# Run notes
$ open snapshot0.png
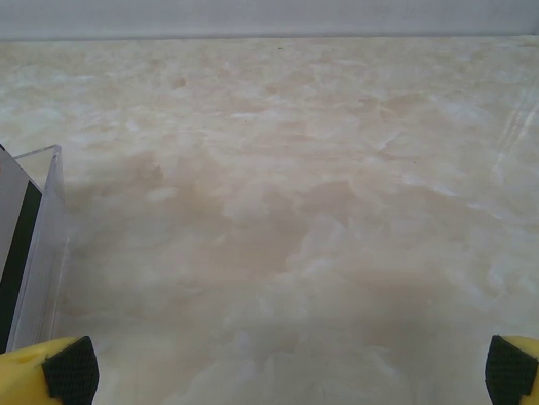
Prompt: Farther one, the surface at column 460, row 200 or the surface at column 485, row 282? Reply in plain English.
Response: Of the two, the surface at column 460, row 200 and the surface at column 485, row 282, the farther is the surface at column 460, row 200.

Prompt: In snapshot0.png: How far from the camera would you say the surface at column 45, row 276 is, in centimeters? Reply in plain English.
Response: The surface at column 45, row 276 appears at a camera distance of 19.7 cm.

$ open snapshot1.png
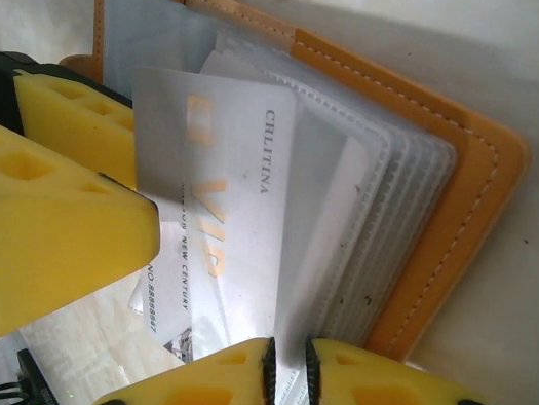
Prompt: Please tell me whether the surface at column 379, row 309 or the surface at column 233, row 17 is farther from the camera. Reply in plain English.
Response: In terms of distance to the camera, between the surface at column 379, row 309 and the surface at column 233, row 17 the larger belongs to the surface at column 233, row 17.

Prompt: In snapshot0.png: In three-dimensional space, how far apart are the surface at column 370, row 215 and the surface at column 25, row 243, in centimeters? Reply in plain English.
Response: The surface at column 370, row 215 and the surface at column 25, row 243 sit about 17.4 cm from each other.

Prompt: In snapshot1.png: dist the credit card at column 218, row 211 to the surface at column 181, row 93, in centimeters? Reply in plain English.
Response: Straight-line distance, the credit card at column 218, row 211 to the surface at column 181, row 93: 3.0 cm.

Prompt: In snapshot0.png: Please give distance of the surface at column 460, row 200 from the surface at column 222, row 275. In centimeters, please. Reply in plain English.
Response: The distance of the surface at column 460, row 200 from the surface at column 222, row 275 is about 15.1 cm.

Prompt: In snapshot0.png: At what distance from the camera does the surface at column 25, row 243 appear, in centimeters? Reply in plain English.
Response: The range from the camera to the surface at column 25, row 243 is 17.0 cm.

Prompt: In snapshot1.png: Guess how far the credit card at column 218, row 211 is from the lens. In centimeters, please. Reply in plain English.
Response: Relative to the camera, the credit card at column 218, row 211 sits at a depth of 9.7 cm.

